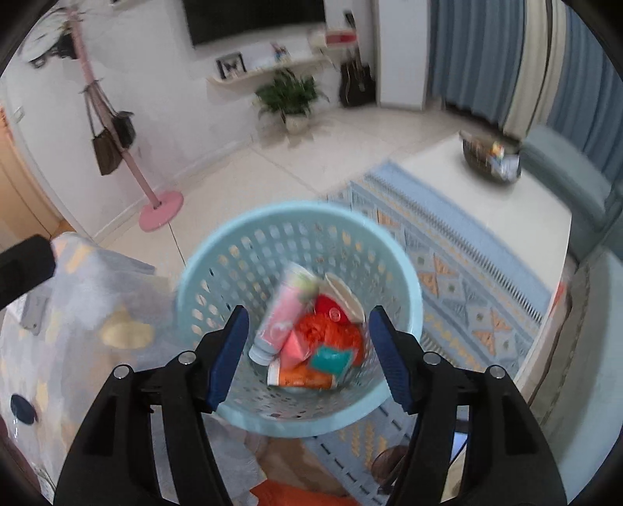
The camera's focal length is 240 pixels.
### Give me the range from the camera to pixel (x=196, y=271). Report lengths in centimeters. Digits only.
26.7

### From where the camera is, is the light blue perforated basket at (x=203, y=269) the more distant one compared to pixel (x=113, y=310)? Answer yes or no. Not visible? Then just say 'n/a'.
yes

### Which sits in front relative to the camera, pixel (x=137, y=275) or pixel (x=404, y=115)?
pixel (x=137, y=275)

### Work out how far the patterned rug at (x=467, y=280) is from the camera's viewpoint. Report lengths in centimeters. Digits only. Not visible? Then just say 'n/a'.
48.0

